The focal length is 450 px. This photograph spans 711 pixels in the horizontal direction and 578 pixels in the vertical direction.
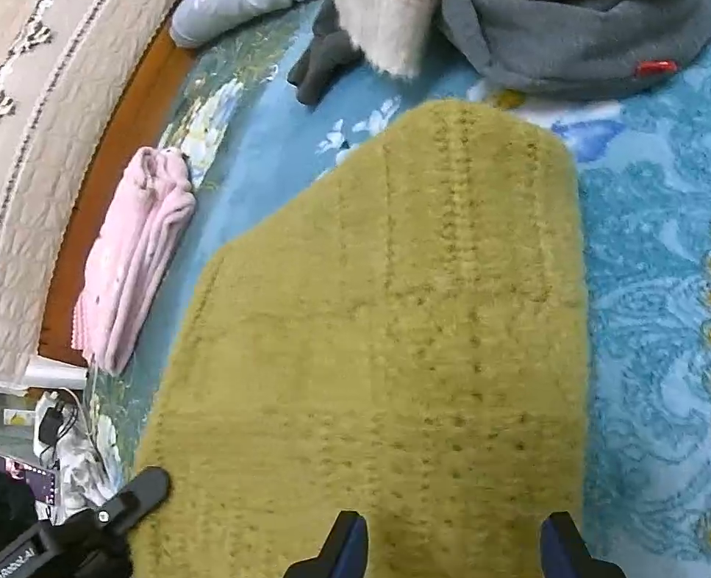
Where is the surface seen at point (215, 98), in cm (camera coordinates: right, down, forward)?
(-23.1, -31.1, 65.9)

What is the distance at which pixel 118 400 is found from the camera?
65.2cm

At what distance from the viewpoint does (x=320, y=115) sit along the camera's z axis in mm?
385

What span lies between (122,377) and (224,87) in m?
0.470

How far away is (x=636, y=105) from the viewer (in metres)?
0.169

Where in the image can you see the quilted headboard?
(1, 128)

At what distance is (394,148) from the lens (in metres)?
0.171

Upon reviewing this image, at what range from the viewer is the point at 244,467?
185 millimetres

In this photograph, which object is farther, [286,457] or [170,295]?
[170,295]

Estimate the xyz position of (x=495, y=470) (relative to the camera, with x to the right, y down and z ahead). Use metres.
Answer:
(0.041, 0.054, 0.123)

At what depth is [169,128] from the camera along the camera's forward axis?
83.0cm

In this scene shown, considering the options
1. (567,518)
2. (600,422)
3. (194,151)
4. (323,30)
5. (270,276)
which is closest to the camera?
(567,518)

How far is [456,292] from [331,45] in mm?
313

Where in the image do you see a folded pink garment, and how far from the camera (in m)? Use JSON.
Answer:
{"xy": [136, 251], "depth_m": 0.559}

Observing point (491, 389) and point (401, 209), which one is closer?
point (491, 389)

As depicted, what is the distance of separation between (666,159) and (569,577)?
0.167 metres

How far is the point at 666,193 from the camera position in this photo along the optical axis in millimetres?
149

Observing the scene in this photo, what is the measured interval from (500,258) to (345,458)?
0.284 feet

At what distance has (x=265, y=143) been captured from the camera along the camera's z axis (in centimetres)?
45.0
